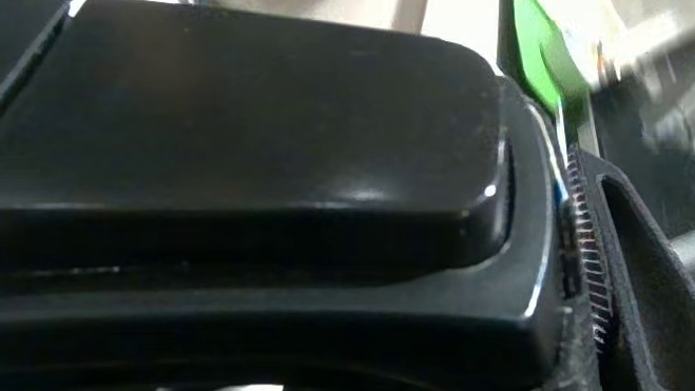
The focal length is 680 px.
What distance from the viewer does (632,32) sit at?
1569 millimetres

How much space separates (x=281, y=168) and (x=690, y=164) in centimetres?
71.6

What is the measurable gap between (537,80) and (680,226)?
14.13 inches

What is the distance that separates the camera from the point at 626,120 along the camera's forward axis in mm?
790

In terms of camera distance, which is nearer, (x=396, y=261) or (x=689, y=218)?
(x=396, y=261)

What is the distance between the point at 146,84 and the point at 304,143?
17 mm

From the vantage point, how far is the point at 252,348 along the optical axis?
57 millimetres

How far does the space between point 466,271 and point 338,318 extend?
0.038 feet

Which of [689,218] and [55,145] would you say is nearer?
[55,145]

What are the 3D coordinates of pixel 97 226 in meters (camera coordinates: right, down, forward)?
(-0.019, 0.002, 0.056)

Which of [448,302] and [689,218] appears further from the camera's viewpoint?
[689,218]

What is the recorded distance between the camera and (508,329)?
55mm

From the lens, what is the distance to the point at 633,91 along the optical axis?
81.4 centimetres

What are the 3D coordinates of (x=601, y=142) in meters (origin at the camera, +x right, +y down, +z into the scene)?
(0.315, -0.065, 0.808)

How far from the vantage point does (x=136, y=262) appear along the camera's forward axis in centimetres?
5.8

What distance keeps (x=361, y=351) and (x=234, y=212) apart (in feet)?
0.050

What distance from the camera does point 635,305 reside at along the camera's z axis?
0.257 feet

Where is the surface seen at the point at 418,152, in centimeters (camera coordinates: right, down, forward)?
(0.7, -0.4, 6.1)

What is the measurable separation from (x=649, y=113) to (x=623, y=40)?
863 mm

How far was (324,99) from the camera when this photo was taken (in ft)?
0.218

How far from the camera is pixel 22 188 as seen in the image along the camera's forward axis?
2.26 inches
